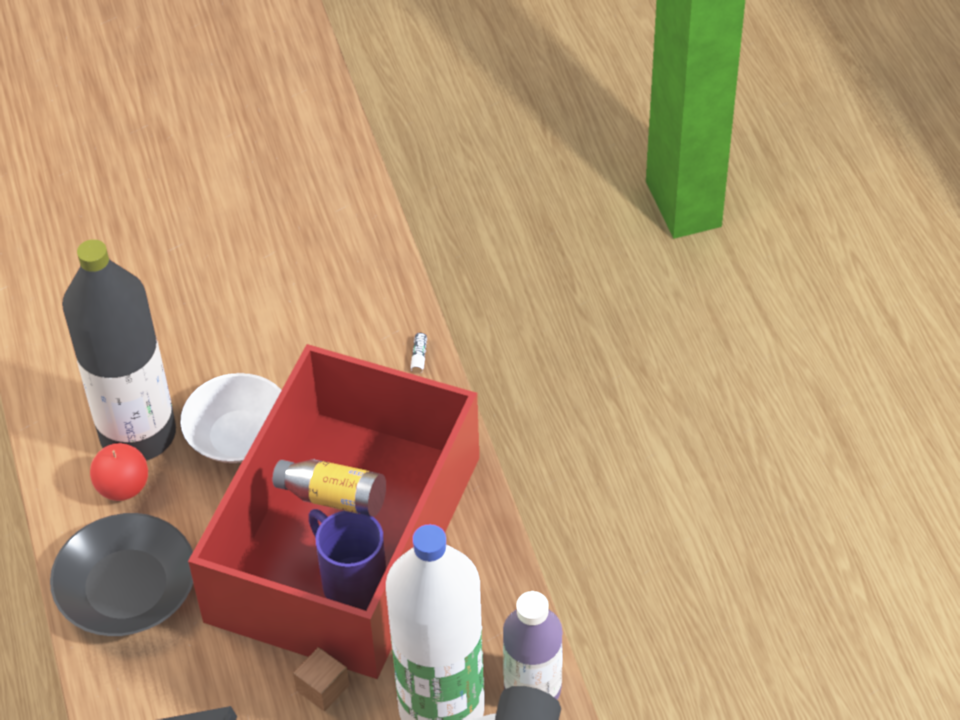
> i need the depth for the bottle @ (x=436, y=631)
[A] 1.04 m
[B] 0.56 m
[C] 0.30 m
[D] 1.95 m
[D] 1.95 m
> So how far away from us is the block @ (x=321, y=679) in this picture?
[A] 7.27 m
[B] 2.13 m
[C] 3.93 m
[B] 2.13 m
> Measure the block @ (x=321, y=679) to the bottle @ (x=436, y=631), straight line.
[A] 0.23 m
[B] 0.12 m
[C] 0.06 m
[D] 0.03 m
[A] 0.23 m
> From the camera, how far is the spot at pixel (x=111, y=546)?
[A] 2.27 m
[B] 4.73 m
[A] 2.27 m
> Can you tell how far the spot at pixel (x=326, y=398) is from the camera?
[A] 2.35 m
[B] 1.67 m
[A] 2.35 m
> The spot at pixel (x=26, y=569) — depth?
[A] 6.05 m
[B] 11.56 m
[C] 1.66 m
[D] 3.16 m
[D] 3.16 m
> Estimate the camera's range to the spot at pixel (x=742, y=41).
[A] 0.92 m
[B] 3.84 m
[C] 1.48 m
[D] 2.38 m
[B] 3.84 m
